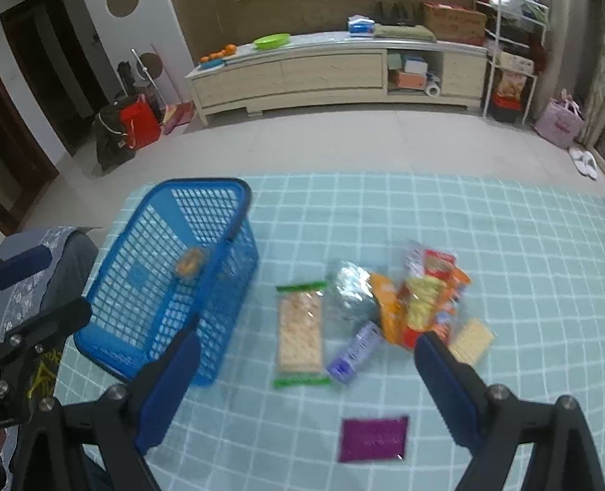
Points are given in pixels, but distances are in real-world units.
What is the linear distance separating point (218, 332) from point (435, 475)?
30.8cm

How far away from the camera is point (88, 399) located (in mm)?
309

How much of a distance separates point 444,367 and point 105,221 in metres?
1.67

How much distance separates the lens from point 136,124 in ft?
4.97

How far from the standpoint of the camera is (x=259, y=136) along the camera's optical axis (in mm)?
1422

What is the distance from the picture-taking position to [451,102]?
131.1 centimetres

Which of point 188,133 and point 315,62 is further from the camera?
point 188,133

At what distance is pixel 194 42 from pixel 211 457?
211.1 centimetres

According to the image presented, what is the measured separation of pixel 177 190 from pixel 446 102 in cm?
156.7

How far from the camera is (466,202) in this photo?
0.42 meters

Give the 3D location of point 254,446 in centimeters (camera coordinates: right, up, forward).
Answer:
(-5.8, -23.3, 26.4)

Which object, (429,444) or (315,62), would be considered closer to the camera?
(429,444)

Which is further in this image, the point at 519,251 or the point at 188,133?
the point at 188,133

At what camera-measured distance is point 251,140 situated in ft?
4.64

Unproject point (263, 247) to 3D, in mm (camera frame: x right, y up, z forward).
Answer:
(-60, -3, 434)

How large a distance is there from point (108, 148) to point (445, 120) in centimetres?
207.0

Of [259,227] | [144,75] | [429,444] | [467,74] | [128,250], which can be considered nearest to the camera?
[429,444]

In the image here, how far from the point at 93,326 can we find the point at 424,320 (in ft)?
1.35

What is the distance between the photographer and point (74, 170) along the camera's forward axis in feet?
6.05

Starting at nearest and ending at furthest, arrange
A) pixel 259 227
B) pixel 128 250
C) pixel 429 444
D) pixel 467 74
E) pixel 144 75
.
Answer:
pixel 429 444 → pixel 128 250 → pixel 259 227 → pixel 467 74 → pixel 144 75

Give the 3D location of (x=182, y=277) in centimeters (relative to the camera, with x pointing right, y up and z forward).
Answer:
(-18.3, -4.7, 40.0)

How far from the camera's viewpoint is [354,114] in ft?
4.64

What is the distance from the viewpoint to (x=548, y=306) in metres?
0.29
